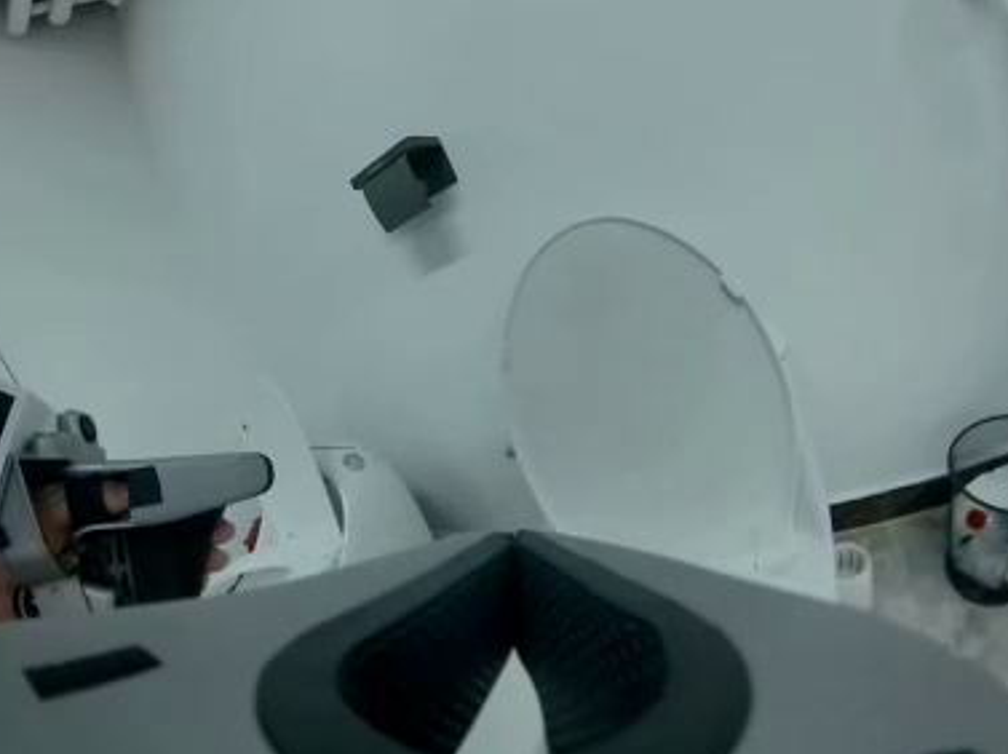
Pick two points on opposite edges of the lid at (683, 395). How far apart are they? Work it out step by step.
Actual size ≈ 34.8 cm
Edge pixels: (504, 370), (793, 411)
Size in the image = √((793 − 504)² + (411 − 370)²) = 292 px
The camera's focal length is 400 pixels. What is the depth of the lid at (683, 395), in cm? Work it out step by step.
Distance = focal length × actual size ÷ size in the image = 400 × 34.8 ÷ 292 = 47.7 cm
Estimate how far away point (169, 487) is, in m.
0.154
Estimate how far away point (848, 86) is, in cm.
44.9
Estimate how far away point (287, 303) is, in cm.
110.9
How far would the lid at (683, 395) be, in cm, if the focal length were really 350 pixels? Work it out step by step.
Distance = focal length × actual size ÷ size in the image = 350 × 34.8 ÷ 292 = 41.7 cm
